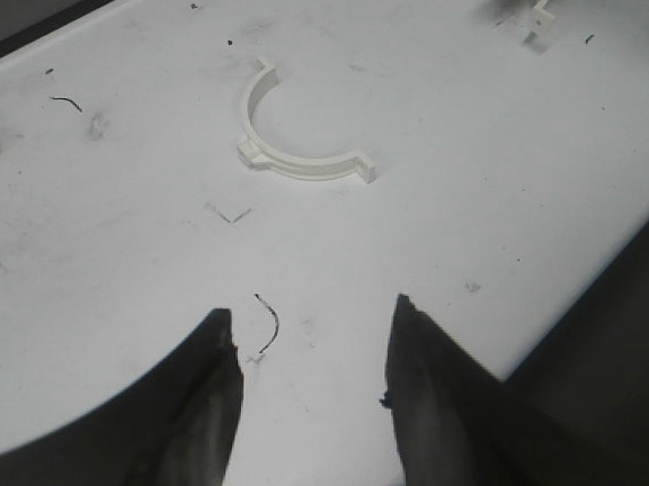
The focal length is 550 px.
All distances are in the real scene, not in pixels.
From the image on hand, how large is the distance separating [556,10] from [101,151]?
0.43 meters

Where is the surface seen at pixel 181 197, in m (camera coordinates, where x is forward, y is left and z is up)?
(0.419, 0.109, 0.035)

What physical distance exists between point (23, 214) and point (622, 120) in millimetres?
478

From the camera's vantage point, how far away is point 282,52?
0.50m

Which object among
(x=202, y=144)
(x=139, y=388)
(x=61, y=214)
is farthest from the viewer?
(x=202, y=144)

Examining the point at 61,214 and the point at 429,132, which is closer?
the point at 61,214

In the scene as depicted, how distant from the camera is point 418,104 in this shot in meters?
0.47

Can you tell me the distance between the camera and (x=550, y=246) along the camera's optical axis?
0.40 meters

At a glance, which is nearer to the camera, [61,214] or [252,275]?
[252,275]

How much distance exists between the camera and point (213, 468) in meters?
0.10

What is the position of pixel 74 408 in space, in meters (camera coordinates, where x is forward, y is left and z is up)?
(0.342, 0.152, -0.101)

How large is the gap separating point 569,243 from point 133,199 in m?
0.32

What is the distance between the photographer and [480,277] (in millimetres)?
386

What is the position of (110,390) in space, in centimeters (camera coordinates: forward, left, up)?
(34.8, 13.3, -9.2)

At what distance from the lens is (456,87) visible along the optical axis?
476 millimetres

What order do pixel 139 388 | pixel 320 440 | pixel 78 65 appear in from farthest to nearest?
pixel 78 65 → pixel 320 440 → pixel 139 388

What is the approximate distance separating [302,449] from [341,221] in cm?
16.0

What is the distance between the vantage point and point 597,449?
7.2 centimetres

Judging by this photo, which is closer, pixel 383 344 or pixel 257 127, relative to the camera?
pixel 383 344

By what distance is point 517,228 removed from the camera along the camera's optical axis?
0.41 metres

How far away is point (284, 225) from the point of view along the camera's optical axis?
1.334 ft

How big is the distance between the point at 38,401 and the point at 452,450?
331 millimetres

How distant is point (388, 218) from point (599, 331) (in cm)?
15.8
